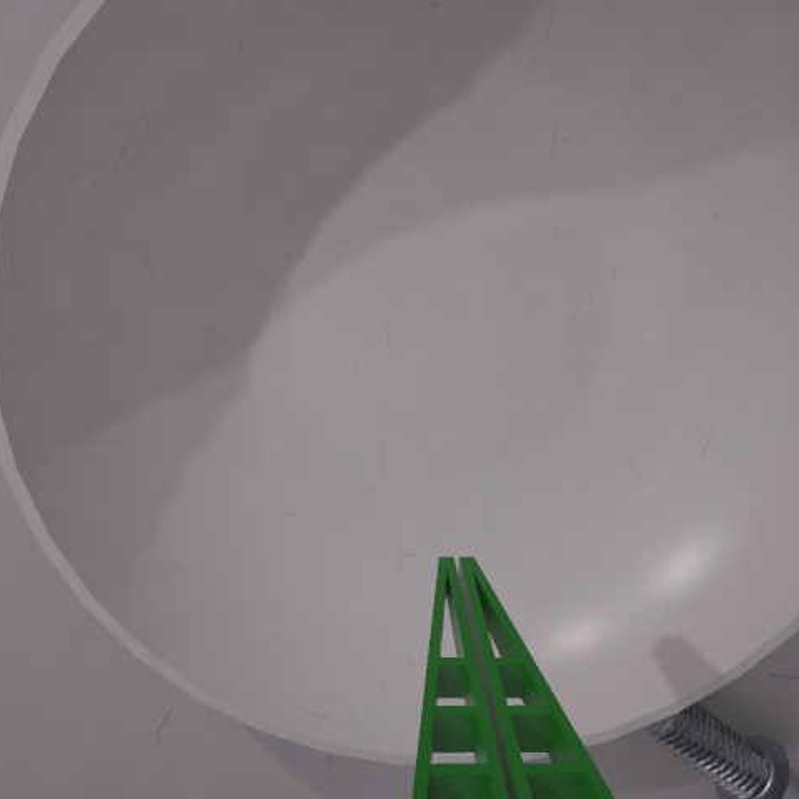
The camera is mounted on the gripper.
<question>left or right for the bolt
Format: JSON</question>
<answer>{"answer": "right"}</answer>
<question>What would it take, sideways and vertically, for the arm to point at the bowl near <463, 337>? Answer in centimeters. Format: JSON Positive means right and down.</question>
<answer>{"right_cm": 0.9, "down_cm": -2.2}</answer>
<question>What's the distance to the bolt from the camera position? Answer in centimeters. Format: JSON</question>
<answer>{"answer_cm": 22.9}</answer>
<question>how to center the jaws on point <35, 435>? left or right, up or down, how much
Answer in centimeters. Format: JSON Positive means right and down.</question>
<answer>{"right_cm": -8.4, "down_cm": -1.0}</answer>
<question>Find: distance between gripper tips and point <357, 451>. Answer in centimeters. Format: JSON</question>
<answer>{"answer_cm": 7.6}</answer>
